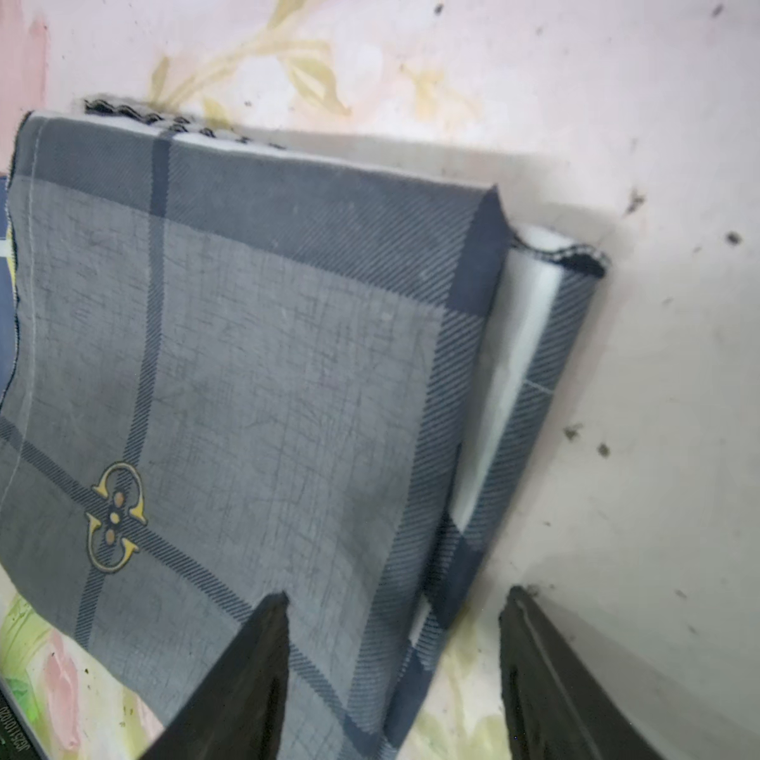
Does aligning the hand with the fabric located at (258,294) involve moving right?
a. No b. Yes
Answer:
a
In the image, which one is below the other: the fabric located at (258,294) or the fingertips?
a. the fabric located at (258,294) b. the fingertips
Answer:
b
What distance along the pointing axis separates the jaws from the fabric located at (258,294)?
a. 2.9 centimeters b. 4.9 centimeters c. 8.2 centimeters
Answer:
b
